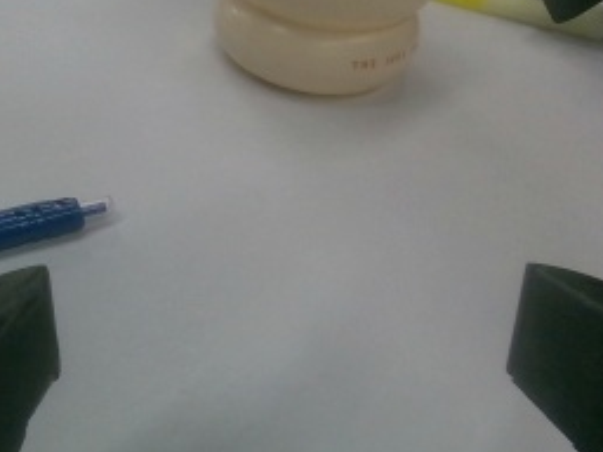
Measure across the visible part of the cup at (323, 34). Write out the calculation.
Real size ~ 9.3 cm
Edges: (217, 34), (418, 34)
Apparent size = 418 - 217 = 201 px
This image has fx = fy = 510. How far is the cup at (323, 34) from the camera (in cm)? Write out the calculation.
Depth = focal length * real size / apparent size = 510 * 9.3 / 201 = 23.6 cm
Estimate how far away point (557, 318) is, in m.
0.081
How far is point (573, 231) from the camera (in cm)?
19.8
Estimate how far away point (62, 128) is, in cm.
21.1
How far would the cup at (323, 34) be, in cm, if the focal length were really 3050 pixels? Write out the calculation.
Depth = focal length * real size / apparent size = 3050 * 9.3 / 201 = 141.1 cm
